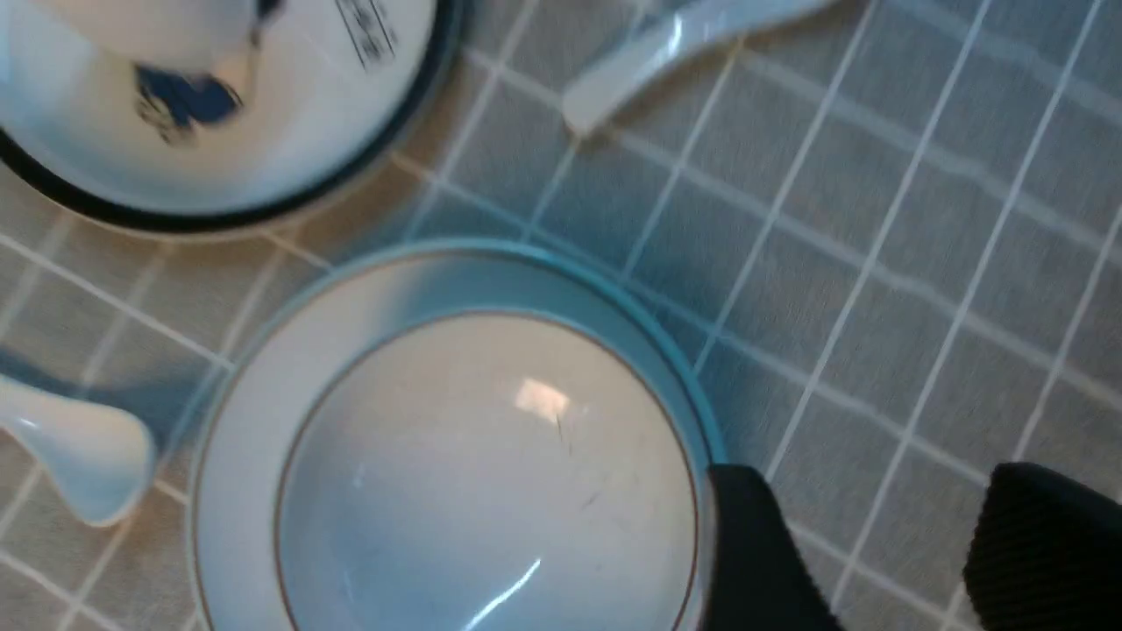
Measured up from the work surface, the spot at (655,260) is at 0 mm.
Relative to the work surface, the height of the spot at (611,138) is 0 mm.
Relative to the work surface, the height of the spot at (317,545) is 43 mm.
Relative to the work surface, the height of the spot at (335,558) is 40 mm.
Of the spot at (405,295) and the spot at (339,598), the spot at (339,598) is higher.
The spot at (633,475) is 34 mm above the work surface.
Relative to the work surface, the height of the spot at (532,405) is 27 mm.
